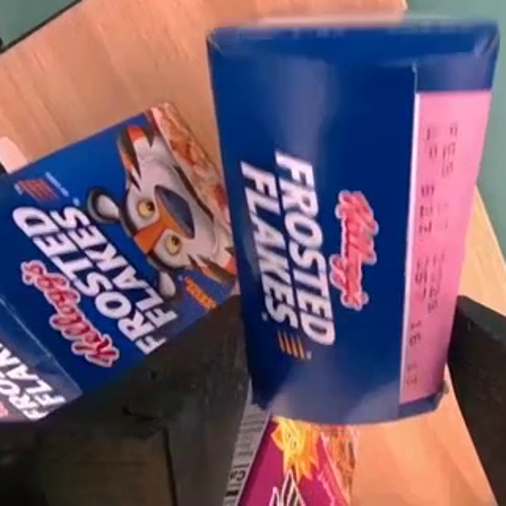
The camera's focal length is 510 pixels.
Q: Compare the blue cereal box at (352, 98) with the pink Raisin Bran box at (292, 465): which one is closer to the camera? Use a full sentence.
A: Checking the blue cereal box at (352, 98) against the pink Raisin Bran box at (292, 465), the one with less depth is the blue cereal box.
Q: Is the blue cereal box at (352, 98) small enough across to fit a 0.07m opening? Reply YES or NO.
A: YES
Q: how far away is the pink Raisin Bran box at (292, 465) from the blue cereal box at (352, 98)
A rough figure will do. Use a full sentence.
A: Measured in 3D, the distance from the blue cereal box at (352, 98) to the pink Raisin Bran box at (292, 465) is 16cm.
